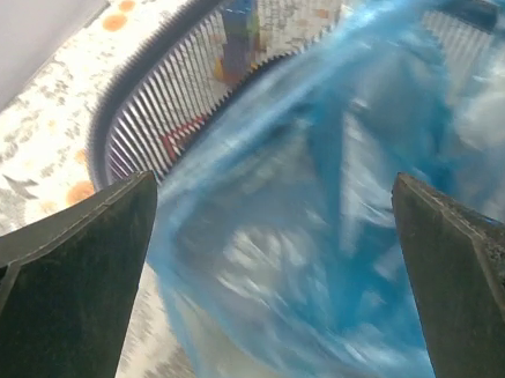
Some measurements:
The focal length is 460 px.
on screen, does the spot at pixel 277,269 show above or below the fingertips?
The spot at pixel 277,269 appears below the fingertips in the photo.
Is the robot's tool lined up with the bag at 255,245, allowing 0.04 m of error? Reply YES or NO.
NO
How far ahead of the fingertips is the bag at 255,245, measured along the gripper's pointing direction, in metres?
Around 0.009 m to go.
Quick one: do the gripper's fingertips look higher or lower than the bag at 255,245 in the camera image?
The gripper's fingertips are higher in the camera image.
